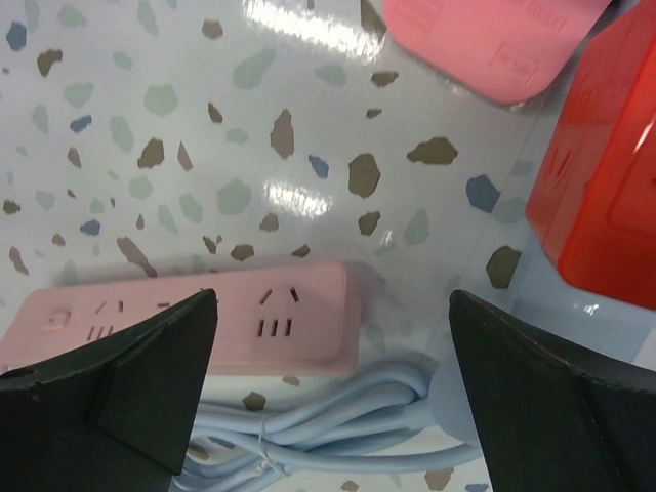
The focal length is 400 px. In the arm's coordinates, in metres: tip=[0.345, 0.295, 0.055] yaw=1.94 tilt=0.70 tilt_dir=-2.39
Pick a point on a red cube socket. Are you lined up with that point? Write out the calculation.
Red cube socket: at (590, 210)
Where the gripper would land if lowered vertically: (345, 286)
Error right in the image ≈ 0.068 m
Error up in the image ≈ 0.042 m
Image right, in the arm's axes = (cos(yaw), sin(yaw)) = (cos(1.94), sin(1.94)) = (-0.361, 0.933)
Image up, in the arm's axes = (-sin(yaw), cos(yaw)) = (-0.933, -0.361)
Move = error right × image right + error up × image up = 0.068 × (-0.361, 0.933) + 0.042 × (-0.933, -0.361) = (-0.064, 0.048) m
Goal = tip + move = (0.345, 0.295) + (-0.064, 0.048) = (0.281, 0.343) m
Distance to move = √((-0.064)² + 0.048²) = 0.080 m
Lined up (within 0.02 m)? 0.080 ≥ 0.02, so no
